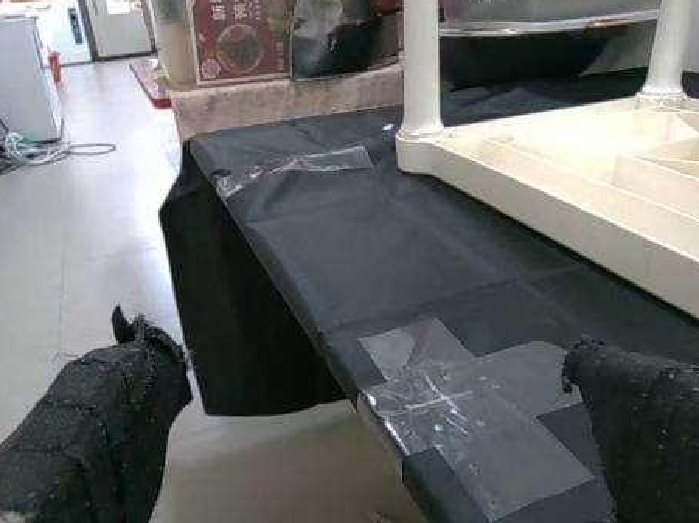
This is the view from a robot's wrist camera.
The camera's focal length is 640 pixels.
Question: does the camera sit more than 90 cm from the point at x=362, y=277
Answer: no

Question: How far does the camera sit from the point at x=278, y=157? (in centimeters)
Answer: about 77.8 cm

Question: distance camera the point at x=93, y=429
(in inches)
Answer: about 2.9 in

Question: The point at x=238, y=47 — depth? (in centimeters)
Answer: about 124.4 cm

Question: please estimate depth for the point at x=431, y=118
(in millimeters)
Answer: about 692 mm

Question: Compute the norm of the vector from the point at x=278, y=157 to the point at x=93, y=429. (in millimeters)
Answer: about 722 mm

